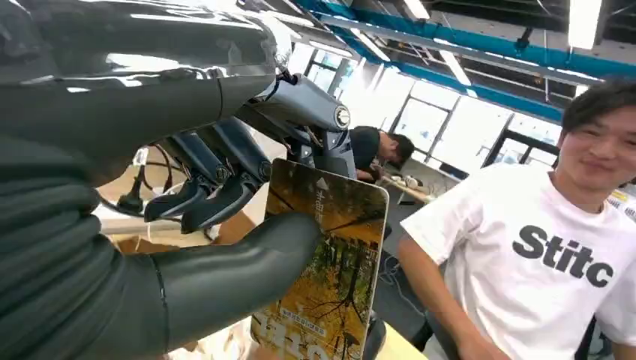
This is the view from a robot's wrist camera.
[request] Does the surface at (390,180) sit beyond the 2.8 m mark from the camera?
a: No b: Yes
[reply] a
